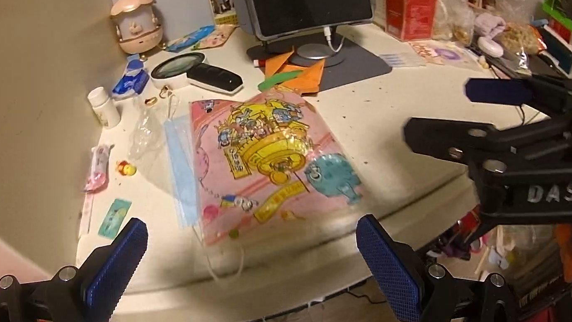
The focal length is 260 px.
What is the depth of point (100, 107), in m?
0.335
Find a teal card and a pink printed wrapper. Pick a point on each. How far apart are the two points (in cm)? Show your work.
Teal card: pixel (111, 225), depth ≈ 23.2 cm
Pink printed wrapper: pixel (270, 164), depth ≈ 24.6 cm
Difference across the image ≈ 17.9 cm
Depth difference = 24.6 − 23.2 = 1.4 cm
Straight-line distance = √(difference across the image² + depth difference²) = √(17.9² + 1.4²) = 18.0 cm
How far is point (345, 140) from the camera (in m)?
0.273
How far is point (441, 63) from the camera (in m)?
0.368
